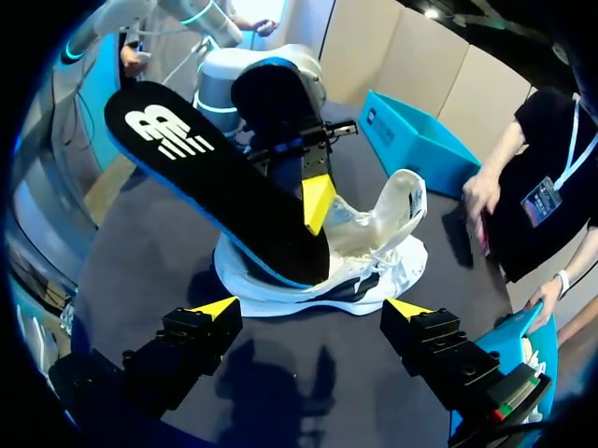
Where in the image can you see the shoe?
(374, 253)

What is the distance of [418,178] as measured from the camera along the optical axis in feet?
0.515

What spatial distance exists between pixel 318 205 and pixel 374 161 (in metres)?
0.417

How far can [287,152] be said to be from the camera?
0.598ft

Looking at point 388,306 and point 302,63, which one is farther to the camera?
point 302,63

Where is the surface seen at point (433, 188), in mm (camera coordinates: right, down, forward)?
(336, -115, 466)

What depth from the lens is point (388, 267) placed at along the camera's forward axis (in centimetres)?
19.8

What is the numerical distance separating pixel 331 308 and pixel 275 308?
0.246 feet

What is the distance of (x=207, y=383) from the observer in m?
0.152

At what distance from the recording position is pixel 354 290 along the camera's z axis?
0.672ft

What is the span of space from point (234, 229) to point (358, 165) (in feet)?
1.389

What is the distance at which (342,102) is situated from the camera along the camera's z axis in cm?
162.3

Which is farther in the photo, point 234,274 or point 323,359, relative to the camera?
point 323,359

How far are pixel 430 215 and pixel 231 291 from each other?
0.440 m

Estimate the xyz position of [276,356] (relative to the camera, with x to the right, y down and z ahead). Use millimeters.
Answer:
(-43, 149, 194)

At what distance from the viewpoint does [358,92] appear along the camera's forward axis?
157.1 centimetres

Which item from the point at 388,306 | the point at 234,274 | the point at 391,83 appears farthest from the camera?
the point at 391,83

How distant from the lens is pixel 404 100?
1600mm
